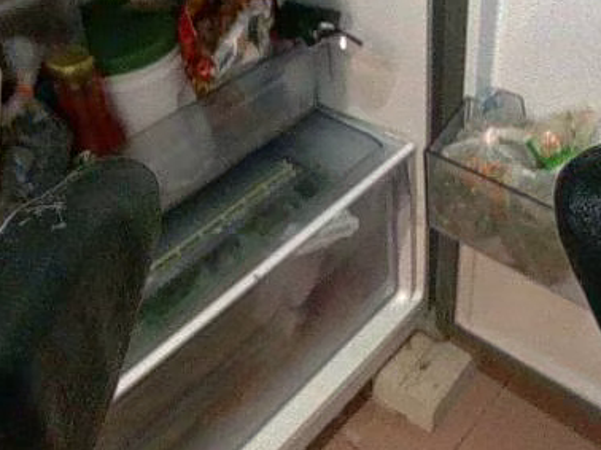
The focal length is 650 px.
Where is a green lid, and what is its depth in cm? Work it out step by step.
Pixel: (127, 38)
Edge pixels: (88, 38), (175, 38)
Size in the image = 175 - 88 = 87 px
Real size ≈ 7.8 cm
Depth = focal length * real size / size in the image = 650 * 7.8 / 87 = 58.3 cm
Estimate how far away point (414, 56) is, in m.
0.656
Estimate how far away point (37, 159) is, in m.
0.538
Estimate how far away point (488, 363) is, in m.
0.908
